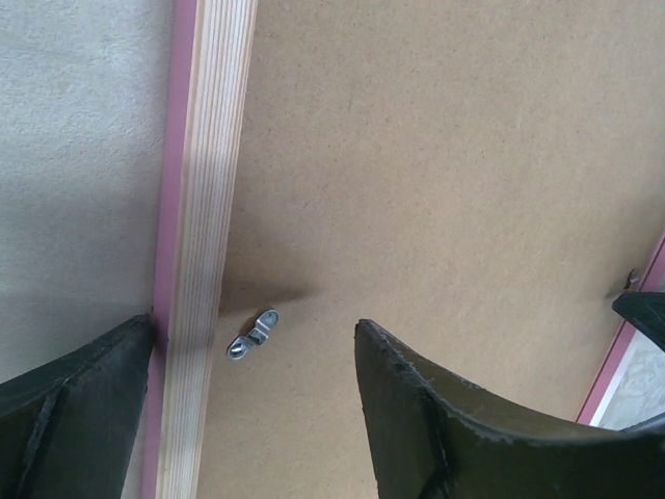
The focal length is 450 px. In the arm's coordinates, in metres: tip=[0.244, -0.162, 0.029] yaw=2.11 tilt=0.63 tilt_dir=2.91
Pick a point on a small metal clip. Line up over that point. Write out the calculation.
Small metal clip: at (256, 337)
Where the gripper would land: (240, 312)
Gap right in the picture ≈ 0.005 m
Gap up in the picture ≈ -0.011 m
Picture right, in the arm's axes = (cos(yaw), sin(yaw)) = (cos(2.11), sin(2.11)) = (-0.513, 0.858)
Picture up, in the arm's axes = (-sin(yaw), cos(yaw)) = (-0.858, -0.513)
Move = gap right · picture right + gap up · picture up = 0.005 · (-0.513, 0.858) + (-0.011) · (-0.858, -0.513) = (0.007, 0.010) m
New position = tip + move = (0.244, -0.162) + (0.007, 0.010) = (0.251, -0.152) m
Length of the move = √(0.007² + 0.010²) = 0.012 m
Lined up before moving (within 0.02 m)? 0.012 < 0.02, so yes
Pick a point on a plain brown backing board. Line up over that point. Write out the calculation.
Plain brown backing board: at (476, 134)
Where the gripper would land: (240, 312)
Gap right in the picture ≈ 0.101 m
Gap up in the picture ≈ 0.055 m
Picture right, in the arm's axes = (cos(yaw), sin(yaw)) = (cos(2.11), sin(2.11)) = (-0.513, 0.858)
Picture up, in the arm's axes = (-sin(yaw), cos(yaw)) = (-0.858, -0.513)
Move = gap right · picture right + gap up · picture up = 0.101 · (-0.513, 0.858) + 0.055 · (-0.858, -0.513) = (-0.099, 0.058) m
New position = tip + move = (0.244, -0.162) + (-0.099, 0.058) = (0.145, -0.104) m
Length of the move = √((-0.099)² + 0.058²) = 0.115 m
Lined up before moving (within 0.02 m)? 0.115 ≥ 0.02, so no
